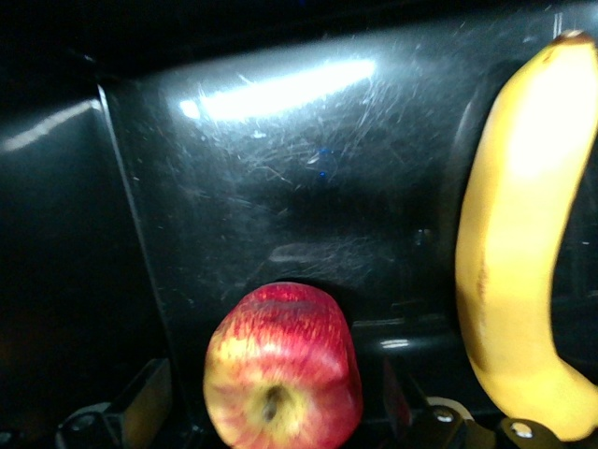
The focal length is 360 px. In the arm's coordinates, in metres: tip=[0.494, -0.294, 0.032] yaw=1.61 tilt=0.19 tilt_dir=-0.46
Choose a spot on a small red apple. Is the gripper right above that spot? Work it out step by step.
Small red apple: pixel (283, 369)
Spot straight below the gripper: (279, 365)
Error right in the picture ~ 0.006 m
Error up in the picture ~ 0.015 m
Picture right, in the arm's axes = (cos(yaw), sin(yaw)) = (cos(1.61), sin(1.61)) = (-0.039, 0.999)
Picture up, in the arm's axes = (-sin(yaw), cos(yaw)) = (-0.999, -0.039)
Move = error right * picture right + error up * picture up = 0.006 * (-0.039, 0.999) + 0.015 * (-0.999, -0.039) = (-0.015, 0.005) m
Target = tip + move = (0.494, -0.294) + (-0.015, 0.005) = (0.479, -0.289) m
Length of the move = sqrt((-0.015)**2 + 0.005**2) = 0.016 m
Lined up (within 0.02 m)? 0.016 < 0.02, so yes
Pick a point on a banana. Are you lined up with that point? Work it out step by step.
Banana: pixel (519, 253)
Spot straight below the gripper: (279, 365)
Error right in the picture ~ 0.100 m
Error up in the picture ~ 0.053 m
Picture right, in the arm's axes = (cos(yaw), sin(yaw)) = (cos(1.61), sin(1.61)) = (-0.039, 0.999)
Picture up, in the arm's axes = (-sin(yaw), cos(yaw)) = (-0.999, -0.039)
Move = error right * picture right + error up * picture up = 0.100 * (-0.039, 0.999) + 0.053 * (-0.999, -0.039) = (-0.057, 0.098) m
Target = tip + move = (0.494, -0.294) + (-0.057, 0.098) = (0.437, -0.196) m
Length of the move = sqrt((-0.057)**2 + 0.098**2) = 0.113 m
Lined up (within 0.02 m)? 0.113 >= 0.02, so no
